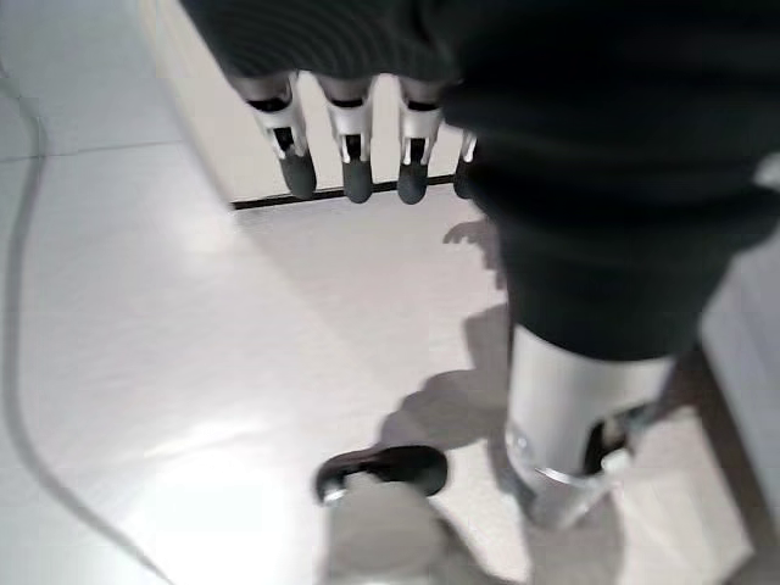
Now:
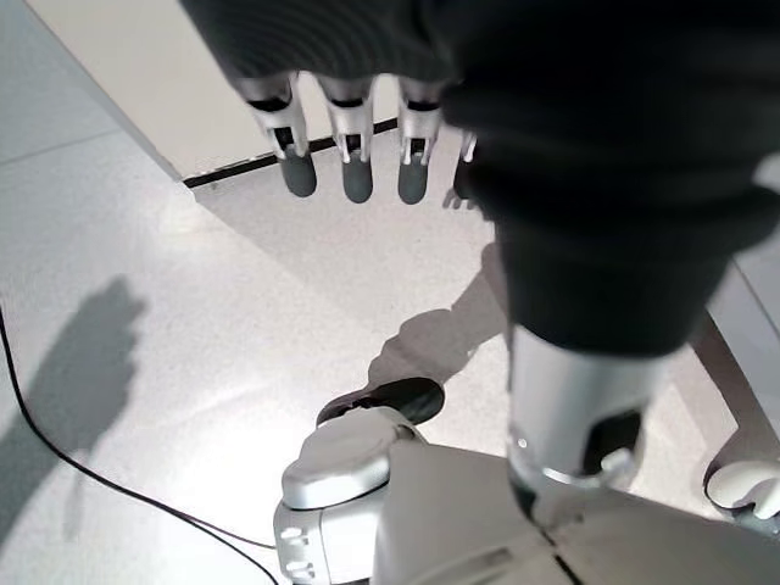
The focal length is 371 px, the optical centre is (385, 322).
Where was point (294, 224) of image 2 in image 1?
[327, 264]
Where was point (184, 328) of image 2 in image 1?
[196, 352]
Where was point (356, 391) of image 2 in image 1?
[359, 451]
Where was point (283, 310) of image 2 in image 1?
[300, 350]
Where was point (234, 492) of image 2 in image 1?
[211, 542]
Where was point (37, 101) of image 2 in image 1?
[100, 103]
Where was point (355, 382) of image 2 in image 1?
[360, 440]
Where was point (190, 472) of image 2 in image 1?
[170, 510]
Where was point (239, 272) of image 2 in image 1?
[263, 303]
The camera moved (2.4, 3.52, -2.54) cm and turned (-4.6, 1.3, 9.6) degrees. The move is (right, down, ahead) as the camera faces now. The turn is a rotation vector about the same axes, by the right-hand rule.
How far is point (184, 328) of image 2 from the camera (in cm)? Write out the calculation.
Match in image 1: (196, 352)
Lens distortion: small
Without the rotation = (196, 352) rotated by (4.6, -1.3, -9.6) degrees = (192, 354)
Shift in y = 354 - 328 = 26 px
Pixels from centre = 354 - 322 = 32 px
Depth = (focal length · move down - pixels from centre · move ahead) / shift = (371 · 3.52 - 32 · (-2.54)) / 26 = (1305.92 - (-81.28)) / 26 = 1387.2 / 26 = 53.4 cm
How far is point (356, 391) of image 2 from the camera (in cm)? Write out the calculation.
Match in image 1: (359, 451)
Lens distortion: small
Without the rotation = (359, 451) rotated by (4.6, -1.3, -9.6) degrees = (370, 422)
Shift in y = 422 - 391 = 31 px
Pixels from centre = 422 - 322 = 100 px
Depth = (focal length · move down - pixels from centre · move ahead) / shift = (371 · 3.52 - 100 · (-2.54)) / 31 = (1305.92 - (-254)) / 31 = 1559.92 / 31 = 50.3 cm
